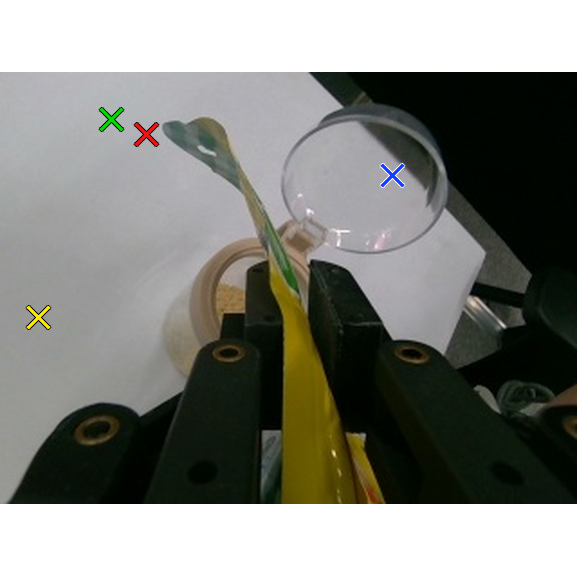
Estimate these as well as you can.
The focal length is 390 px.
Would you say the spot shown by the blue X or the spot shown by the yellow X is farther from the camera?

The spot shown by the yellow X

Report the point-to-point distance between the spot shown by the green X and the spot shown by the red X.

Roughly 2.9 centimeters

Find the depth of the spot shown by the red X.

Roughly 30.8 centimeters

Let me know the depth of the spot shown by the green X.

Roughly 29.6 centimeters

